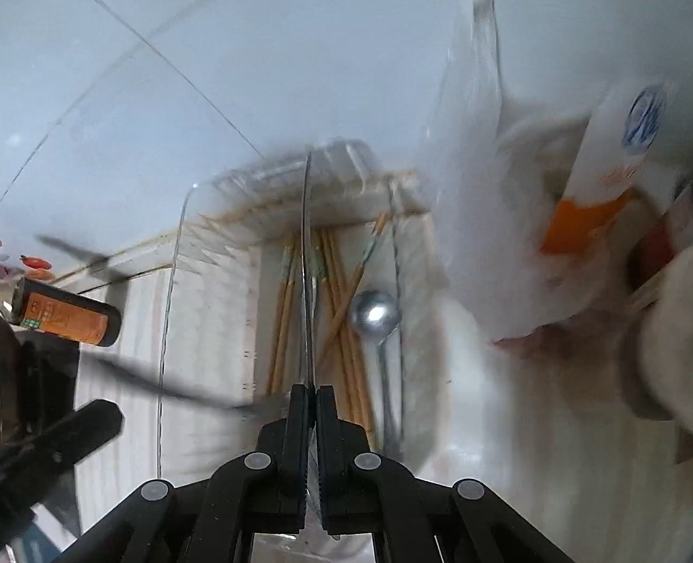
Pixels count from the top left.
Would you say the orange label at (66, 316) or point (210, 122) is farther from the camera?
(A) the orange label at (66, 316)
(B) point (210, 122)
A

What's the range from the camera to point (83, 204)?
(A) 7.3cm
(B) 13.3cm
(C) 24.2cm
C

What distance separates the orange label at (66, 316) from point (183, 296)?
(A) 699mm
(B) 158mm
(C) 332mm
B

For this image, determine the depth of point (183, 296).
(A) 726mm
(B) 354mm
B

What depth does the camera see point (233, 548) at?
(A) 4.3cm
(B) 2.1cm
A

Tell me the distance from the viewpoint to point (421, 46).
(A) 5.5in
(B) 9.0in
A

